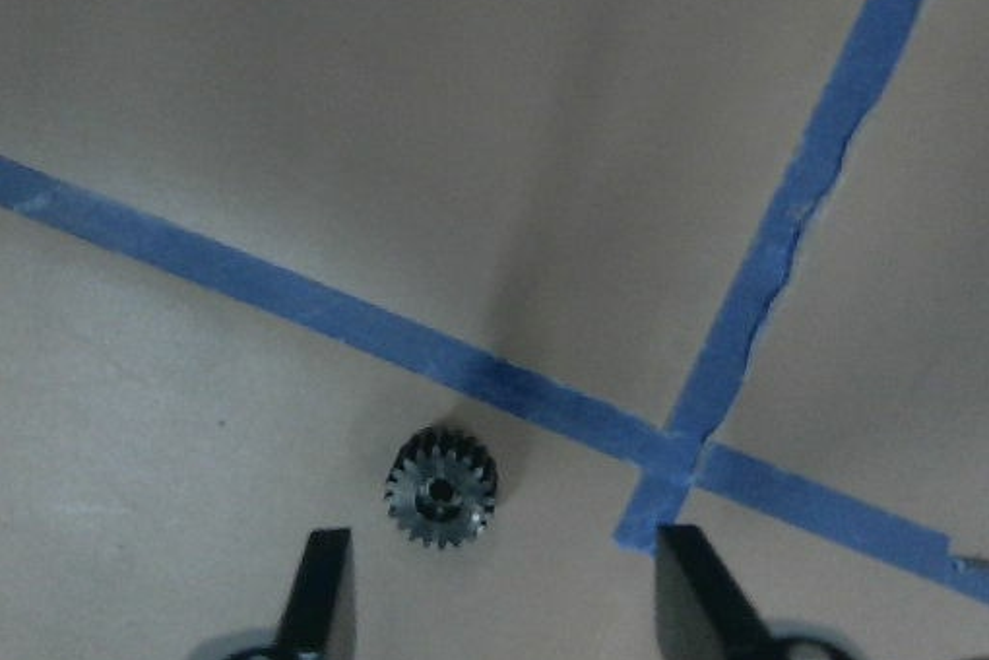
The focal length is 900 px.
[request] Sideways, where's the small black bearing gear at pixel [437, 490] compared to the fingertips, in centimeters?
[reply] Should be 1.2 cm to the left.
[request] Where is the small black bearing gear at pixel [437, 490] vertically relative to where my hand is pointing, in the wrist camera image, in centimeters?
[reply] Offset is 0.8 cm up.
